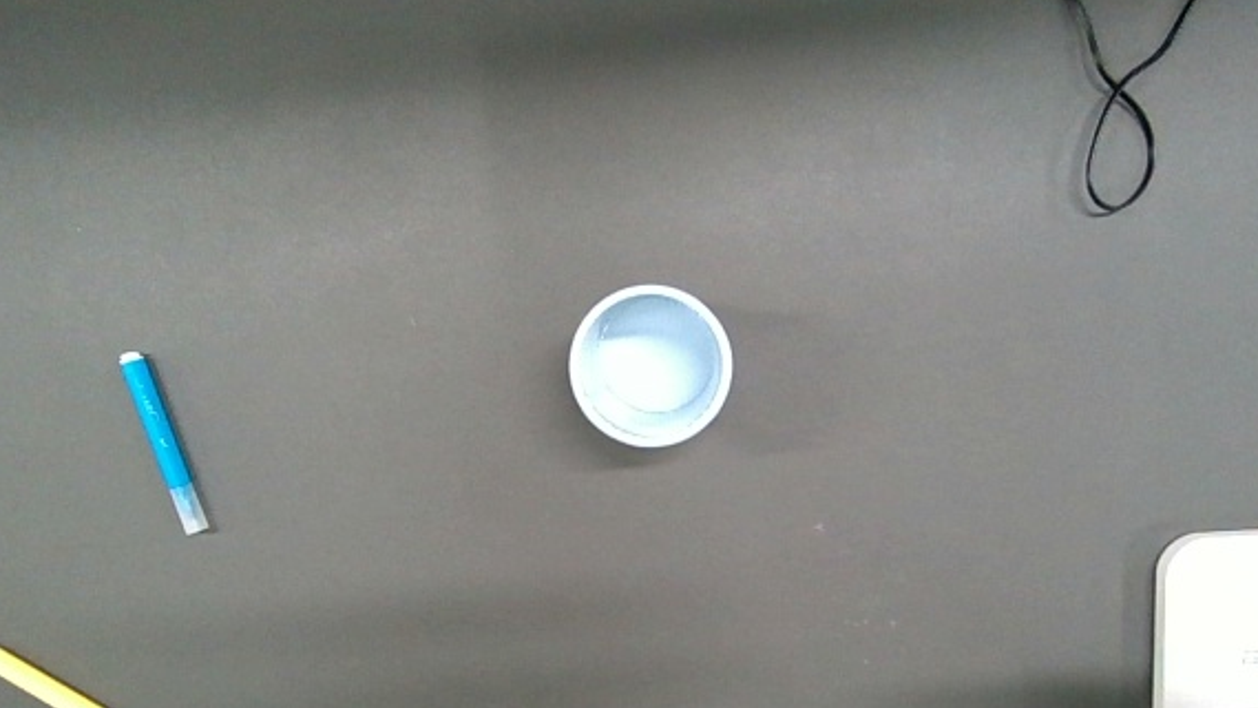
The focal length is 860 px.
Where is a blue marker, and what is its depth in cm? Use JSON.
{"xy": [166, 441], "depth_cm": 60.3}
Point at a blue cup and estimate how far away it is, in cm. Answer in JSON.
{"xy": [648, 366], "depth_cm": 57.2}
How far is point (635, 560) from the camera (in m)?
0.603
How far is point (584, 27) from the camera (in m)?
0.546
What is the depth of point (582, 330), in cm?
48.8
